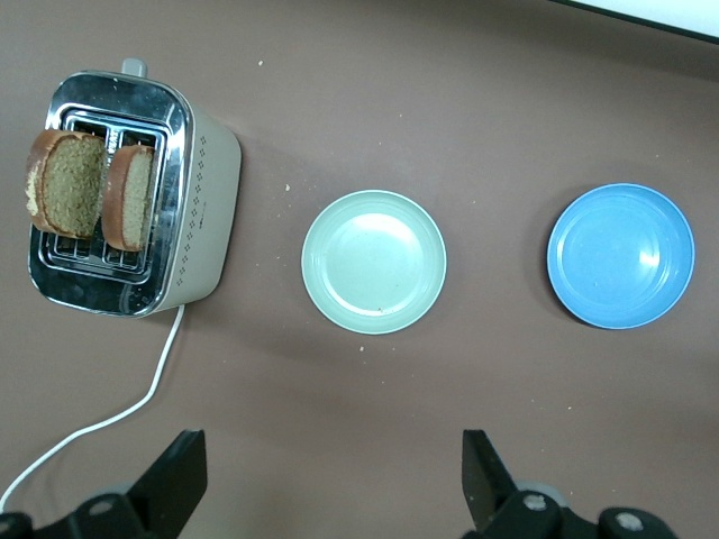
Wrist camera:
- How does the arm need to move the fingertips, in the gripper frame, to reach the toaster at (124, 107), in cm? Roughly is fine. Answer in a sentence.
- From the current fingertip position, the toaster at (124, 107) is reached by moving 23 cm to the left, 21 cm up and 29 cm forward.
